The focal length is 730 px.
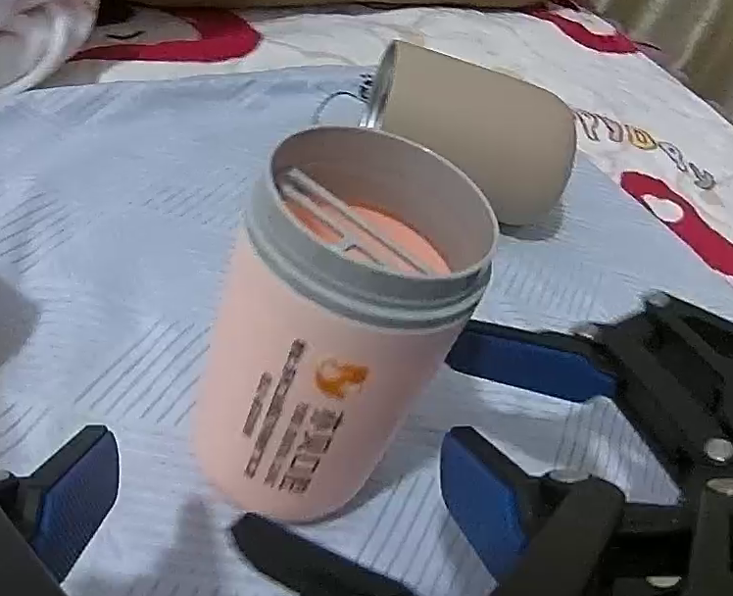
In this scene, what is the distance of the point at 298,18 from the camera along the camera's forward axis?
554 millimetres

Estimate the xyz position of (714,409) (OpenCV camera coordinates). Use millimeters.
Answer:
(90, 29, 172)

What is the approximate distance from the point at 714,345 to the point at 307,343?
12.0 cm

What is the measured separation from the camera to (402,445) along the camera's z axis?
0.262 metres

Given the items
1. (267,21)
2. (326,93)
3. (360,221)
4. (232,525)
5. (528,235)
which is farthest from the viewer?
(267,21)

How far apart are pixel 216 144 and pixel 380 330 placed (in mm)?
236

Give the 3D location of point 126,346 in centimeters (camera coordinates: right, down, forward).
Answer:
(-8.6, 1.8, 25.3)

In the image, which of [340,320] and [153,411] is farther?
[153,411]

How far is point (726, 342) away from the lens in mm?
193

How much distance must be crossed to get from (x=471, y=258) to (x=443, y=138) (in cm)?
17.6

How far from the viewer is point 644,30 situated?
45.16 inches

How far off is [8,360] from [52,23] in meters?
0.204

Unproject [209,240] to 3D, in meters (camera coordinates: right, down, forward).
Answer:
(-0.067, -0.025, 0.308)

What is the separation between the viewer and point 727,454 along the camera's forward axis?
0.156 m

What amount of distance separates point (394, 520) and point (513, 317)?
13.3 cm

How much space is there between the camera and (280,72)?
430 mm

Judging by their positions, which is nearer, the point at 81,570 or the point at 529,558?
the point at 529,558

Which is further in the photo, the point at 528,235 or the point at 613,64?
the point at 613,64

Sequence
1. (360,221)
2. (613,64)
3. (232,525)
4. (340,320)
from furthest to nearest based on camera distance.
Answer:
1. (613,64)
2. (232,525)
3. (360,221)
4. (340,320)

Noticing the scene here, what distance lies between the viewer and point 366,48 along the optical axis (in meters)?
0.541

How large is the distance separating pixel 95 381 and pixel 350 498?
9.5 cm

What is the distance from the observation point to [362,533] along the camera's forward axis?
9.05 inches

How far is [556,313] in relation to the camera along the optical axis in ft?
1.157
